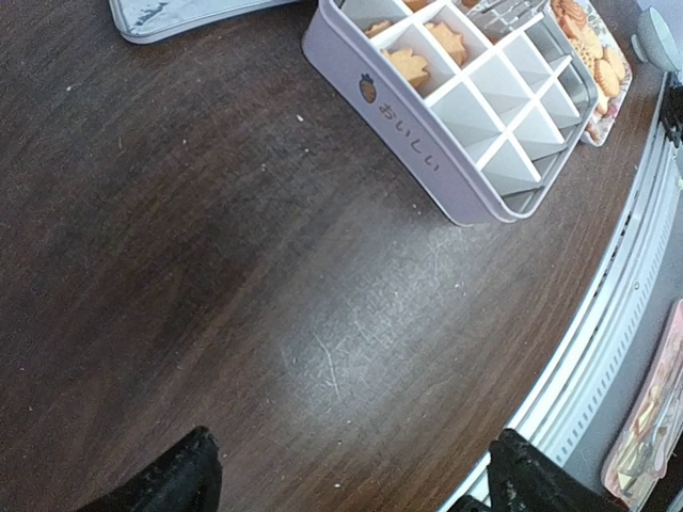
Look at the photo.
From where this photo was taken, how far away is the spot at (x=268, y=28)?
19.7 centimetres
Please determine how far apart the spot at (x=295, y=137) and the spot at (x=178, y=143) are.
7.0 centimetres
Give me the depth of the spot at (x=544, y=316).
28.4 centimetres
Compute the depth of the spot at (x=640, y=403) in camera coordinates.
34.8 centimetres
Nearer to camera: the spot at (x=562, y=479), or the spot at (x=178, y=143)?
the spot at (x=562, y=479)
